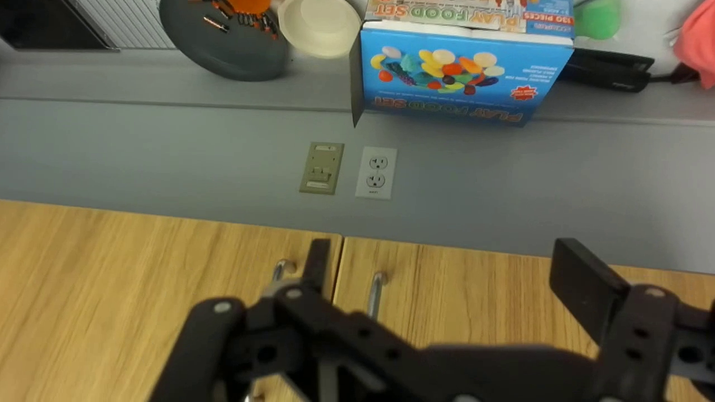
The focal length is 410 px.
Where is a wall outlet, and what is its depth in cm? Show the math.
Pixel: (376, 175)
Endpoints: (359, 170), (393, 175)
Size in pixels = √((393 − 359)² + (175 − 170)²) = 34 px
True size ≈ 6.7 cm
Depth = focal length × true size ÷ size in pixels = 410 × 6.7 ÷ 34 = 80.8 cm
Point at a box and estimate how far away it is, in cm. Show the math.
Pixel: (467, 66)
Endpoints: (351, 63), (565, 63)
Size in pixels = 565 − 351 = 214 px
True size ≈ 29.4 cm
Depth = focal length × true size ÷ size in pixels = 410 × 29.4 ÷ 214 = 56.3 cm
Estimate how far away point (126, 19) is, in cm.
86.6
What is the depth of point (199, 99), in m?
0.931
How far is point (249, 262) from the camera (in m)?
0.350
